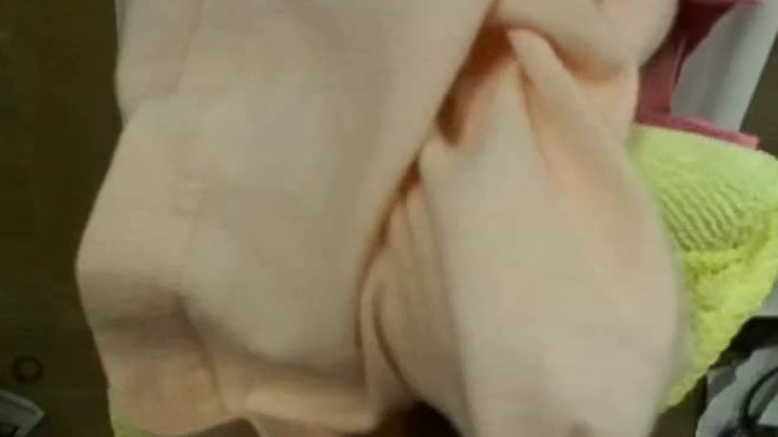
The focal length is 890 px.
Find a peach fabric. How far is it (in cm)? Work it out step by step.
Location: (300, 159)
Edges: (80, 250), (671, 250)
Size in pixels = 671 − 80 = 591 px
Physical size ≈ 8.9 cm
Distance from the camera = focal length × physical size ÷ size in pixels = 890 × 8.9 ÷ 591 = 13.4 cm
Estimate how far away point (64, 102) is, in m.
0.46
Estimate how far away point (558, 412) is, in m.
0.12
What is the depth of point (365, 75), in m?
0.13
